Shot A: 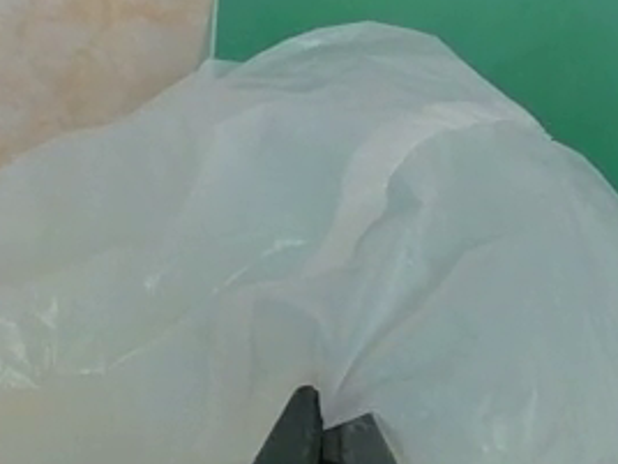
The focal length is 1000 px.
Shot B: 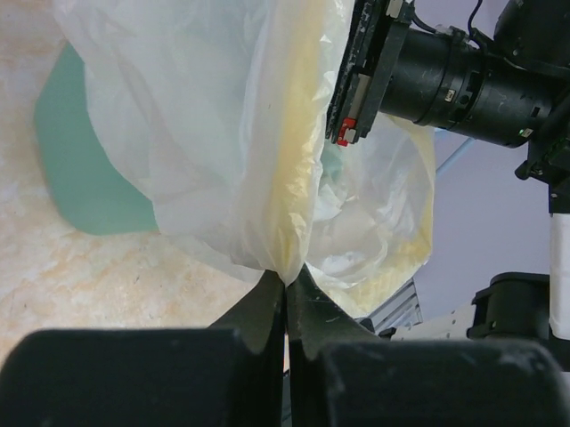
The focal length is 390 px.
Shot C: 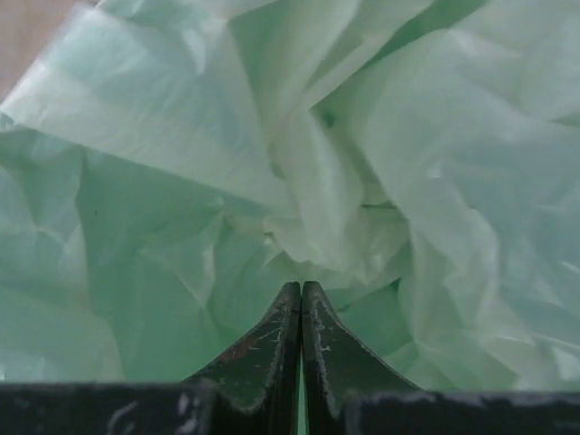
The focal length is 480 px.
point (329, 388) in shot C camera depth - 2.8 in
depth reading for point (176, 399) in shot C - 1.3 in
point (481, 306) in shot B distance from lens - 17.7 in
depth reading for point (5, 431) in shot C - 1.2 in
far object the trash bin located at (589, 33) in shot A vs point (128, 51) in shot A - point (128, 51) in shot A
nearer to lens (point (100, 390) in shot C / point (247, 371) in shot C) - point (100, 390) in shot C
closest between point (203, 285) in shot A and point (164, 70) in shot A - point (203, 285) in shot A
